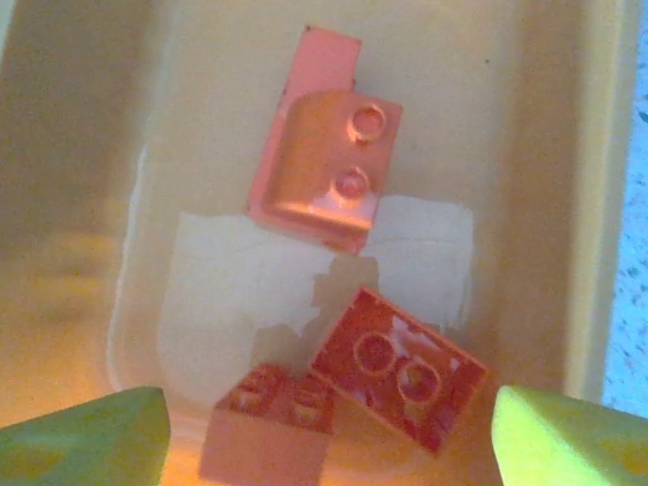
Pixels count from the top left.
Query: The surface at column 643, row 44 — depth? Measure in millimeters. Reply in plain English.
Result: 181 millimetres.
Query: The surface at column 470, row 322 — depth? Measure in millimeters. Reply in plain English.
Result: 172 millimetres.
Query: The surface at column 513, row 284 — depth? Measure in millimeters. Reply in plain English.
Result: 150 millimetres.
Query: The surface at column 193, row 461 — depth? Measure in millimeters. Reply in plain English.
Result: 169 millimetres.
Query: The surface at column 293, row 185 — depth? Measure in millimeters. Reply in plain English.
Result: 127 millimetres.
